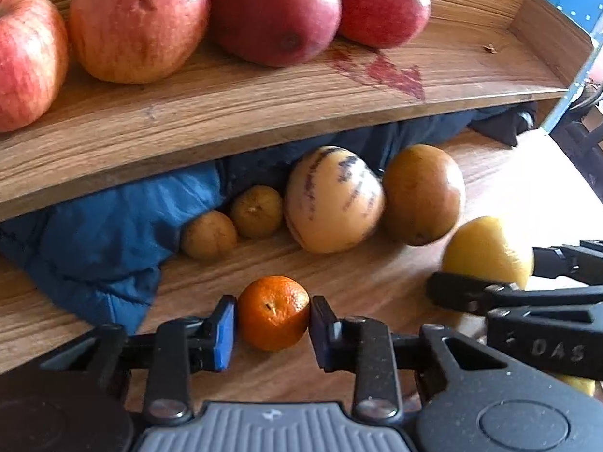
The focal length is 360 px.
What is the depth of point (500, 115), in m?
0.284
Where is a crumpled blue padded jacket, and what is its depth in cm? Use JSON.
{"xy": [100, 240], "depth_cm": 14.2}
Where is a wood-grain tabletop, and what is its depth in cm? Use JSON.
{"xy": [4, 327], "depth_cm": 14.1}
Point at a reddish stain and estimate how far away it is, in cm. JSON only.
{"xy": [385, 72], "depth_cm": 19.7}
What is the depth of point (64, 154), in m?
0.127
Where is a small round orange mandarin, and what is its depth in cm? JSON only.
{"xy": [273, 312], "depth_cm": 13.3}
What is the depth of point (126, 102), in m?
0.146
